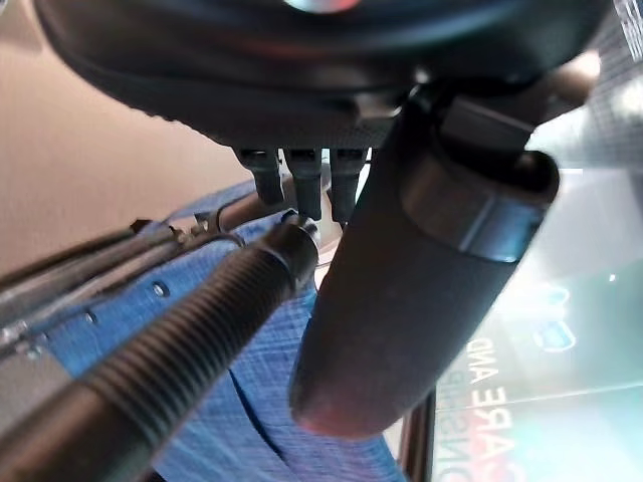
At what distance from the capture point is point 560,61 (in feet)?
0.155

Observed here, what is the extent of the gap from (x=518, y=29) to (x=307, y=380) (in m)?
0.081

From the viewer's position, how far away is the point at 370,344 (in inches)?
2.62

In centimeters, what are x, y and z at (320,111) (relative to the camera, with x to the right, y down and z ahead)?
(-0.3, -2.7, 6.0)

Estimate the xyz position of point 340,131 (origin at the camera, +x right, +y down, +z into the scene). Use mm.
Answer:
(1, -27, 69)

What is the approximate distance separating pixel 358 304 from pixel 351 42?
46 millimetres

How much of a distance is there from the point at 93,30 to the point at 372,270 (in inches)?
2.28

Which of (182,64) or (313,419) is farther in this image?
(313,419)

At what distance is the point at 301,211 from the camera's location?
151mm

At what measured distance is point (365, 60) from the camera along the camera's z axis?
0.046 metres

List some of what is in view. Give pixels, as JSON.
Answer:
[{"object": "ribbed grip", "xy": [181, 341]}]

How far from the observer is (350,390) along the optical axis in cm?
7.4

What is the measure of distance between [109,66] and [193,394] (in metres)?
0.063

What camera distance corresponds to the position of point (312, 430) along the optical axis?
87 mm

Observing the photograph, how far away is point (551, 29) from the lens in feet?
0.138

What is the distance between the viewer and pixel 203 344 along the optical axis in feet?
0.237

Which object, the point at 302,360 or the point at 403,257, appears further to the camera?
the point at 302,360

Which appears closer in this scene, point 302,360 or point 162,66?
point 162,66
